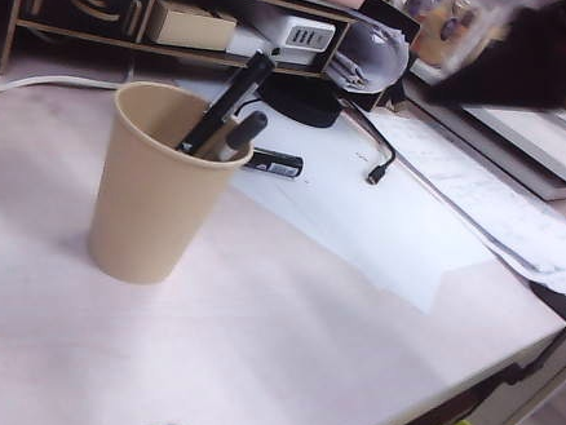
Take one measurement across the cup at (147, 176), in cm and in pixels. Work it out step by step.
Physical span: about 10.6 cm
Edge pixels: (92, 256), (201, 99)
Apparent span = sqrt((201 - 92)^2 + (256 - 99)^2) = 191 px
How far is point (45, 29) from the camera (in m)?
0.442
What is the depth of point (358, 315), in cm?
38.8
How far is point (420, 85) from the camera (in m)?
0.853
